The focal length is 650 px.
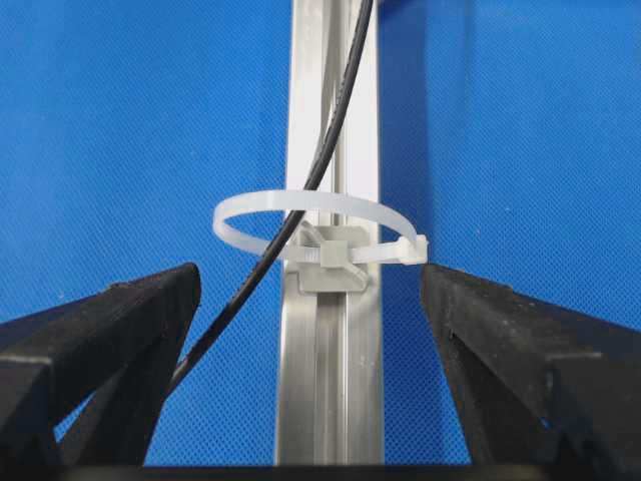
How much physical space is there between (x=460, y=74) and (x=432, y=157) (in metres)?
0.04

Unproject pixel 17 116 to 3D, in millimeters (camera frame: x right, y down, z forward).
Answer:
(-116, -52, 252)

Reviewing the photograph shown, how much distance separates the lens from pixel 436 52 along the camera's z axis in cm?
25.3

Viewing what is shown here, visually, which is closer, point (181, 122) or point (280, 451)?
point (280, 451)

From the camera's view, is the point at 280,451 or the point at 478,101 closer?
the point at 280,451

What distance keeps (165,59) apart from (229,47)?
26mm

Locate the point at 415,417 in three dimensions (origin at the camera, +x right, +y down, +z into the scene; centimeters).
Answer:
(3.1, 5.3, 20.6)

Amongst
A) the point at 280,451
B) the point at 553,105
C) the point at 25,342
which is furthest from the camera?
the point at 553,105

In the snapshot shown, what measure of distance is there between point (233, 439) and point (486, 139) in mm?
138

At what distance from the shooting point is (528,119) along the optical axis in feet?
0.79

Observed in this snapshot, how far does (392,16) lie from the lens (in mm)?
263

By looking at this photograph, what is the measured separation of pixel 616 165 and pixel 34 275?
20.9cm

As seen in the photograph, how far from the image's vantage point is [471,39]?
0.836 ft

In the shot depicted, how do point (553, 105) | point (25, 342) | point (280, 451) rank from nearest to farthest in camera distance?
point (25, 342)
point (280, 451)
point (553, 105)

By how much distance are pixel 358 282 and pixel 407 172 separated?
0.06 m

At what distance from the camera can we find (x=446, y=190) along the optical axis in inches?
9.16

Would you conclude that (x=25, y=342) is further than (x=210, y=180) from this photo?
No

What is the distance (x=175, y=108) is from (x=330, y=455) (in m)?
0.14

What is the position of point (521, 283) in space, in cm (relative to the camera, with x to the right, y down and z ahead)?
(6.9, 1.1, 21.9)

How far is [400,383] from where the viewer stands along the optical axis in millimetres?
210

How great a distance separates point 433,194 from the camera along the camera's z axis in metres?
0.23

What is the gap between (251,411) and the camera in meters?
0.21

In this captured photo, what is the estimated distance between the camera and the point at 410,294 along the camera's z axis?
0.22 metres
